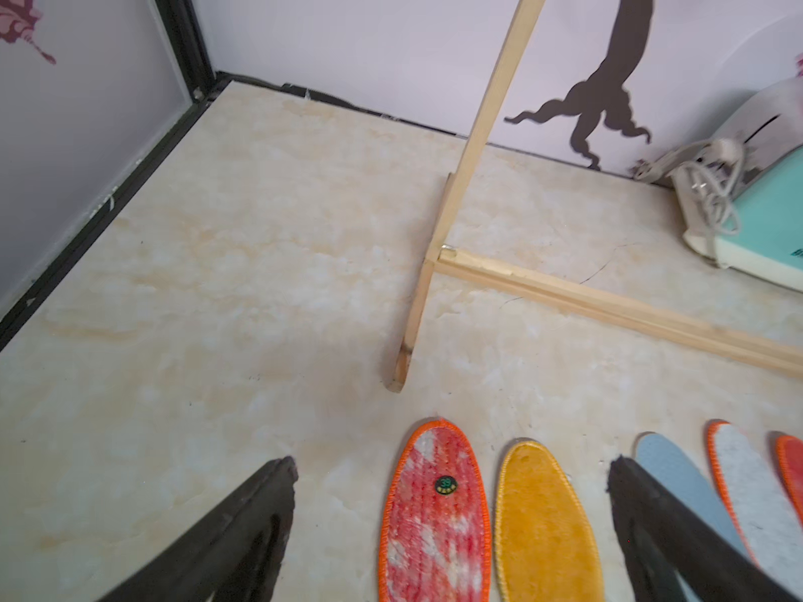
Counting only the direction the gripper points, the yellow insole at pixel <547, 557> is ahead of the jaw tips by seven centimetres.
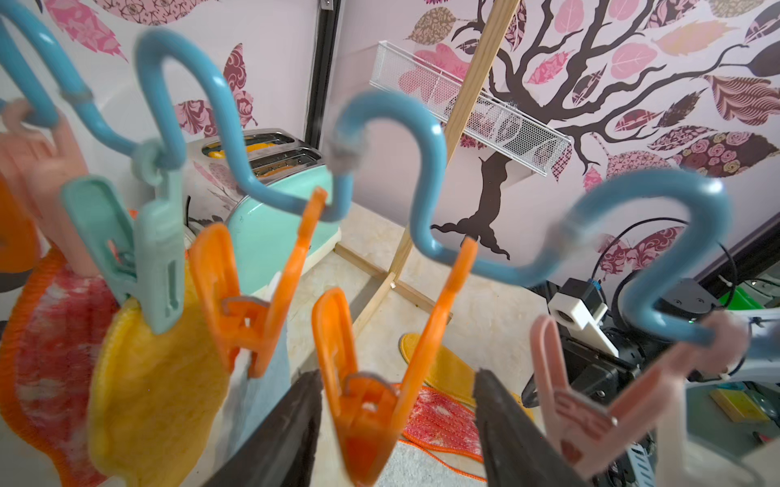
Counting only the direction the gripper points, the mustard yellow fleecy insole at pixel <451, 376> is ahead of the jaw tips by twenty-four centimetres.
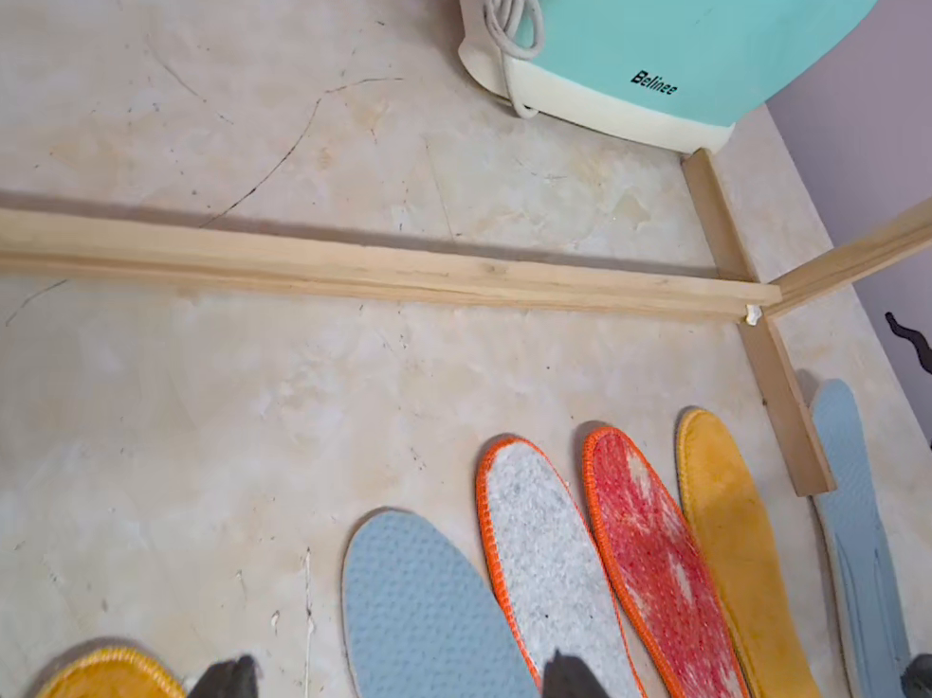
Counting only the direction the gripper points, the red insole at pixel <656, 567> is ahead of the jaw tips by twenty-one centimetres.
